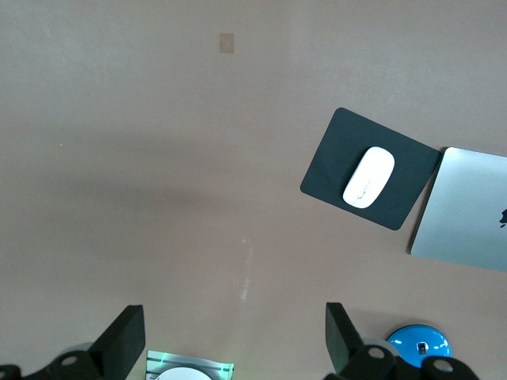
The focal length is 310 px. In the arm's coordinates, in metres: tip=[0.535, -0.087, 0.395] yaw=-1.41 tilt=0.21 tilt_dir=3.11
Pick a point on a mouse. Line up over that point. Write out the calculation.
Mouse: pixel (374, 170)
Spot straight below the gripper: (259, 162)
Gap right in the picture ≈ 0.198 m
Gap up in the picture ≈ -0.011 m
Picture right, in the arm's axes = (cos(yaw), sin(yaw)) = (cos(-1.41), sin(-1.41)) = (0.160, -0.987)
Picture up, in the arm's axes = (-sin(yaw), cos(yaw)) = (0.987, 0.160)
Move = gap right × picture right + gap up × picture up = 0.198 × (0.160, -0.987) + (-0.011) × (0.987, 0.160) = (0.021, -0.197) m
New position = tip + move = (0.535, -0.087) + (0.021, -0.197) = (0.556, -0.284) m
Length of the move = √(0.021² + (-0.197)²) = 0.198 m
Lined up before moving (within 0.02 m)? 0.198 ≥ 0.02, so no
